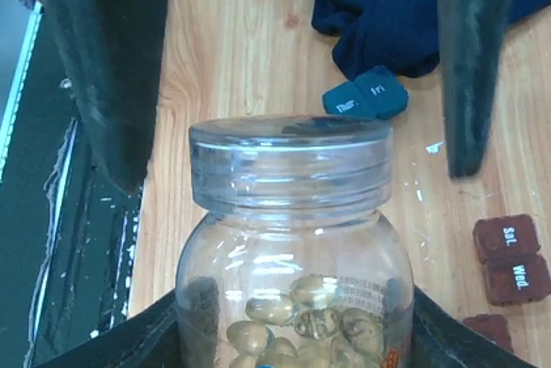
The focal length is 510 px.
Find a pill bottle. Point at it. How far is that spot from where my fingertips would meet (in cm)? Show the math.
Where the fingertips would meet: at (301, 289), depth ~ 14.9 cm
Pill bottle: at (296, 294), depth ~ 8.6 cm
Ahead = object depth - fingertip depth = 8.6 - 14.9 = -6.3 cm
Right of the fingertips ~ 0.2 cm
Down from the fingertips ~ -0.8 cm
Total distance = sqrt(ahead**2 + right**2 + down**2) = sqrt((-6.3)**2 + 0.2**2 + (-0.8)**2) = 6.4 cm
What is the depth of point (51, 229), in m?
0.38
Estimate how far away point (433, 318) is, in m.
0.11
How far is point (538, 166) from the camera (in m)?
0.38
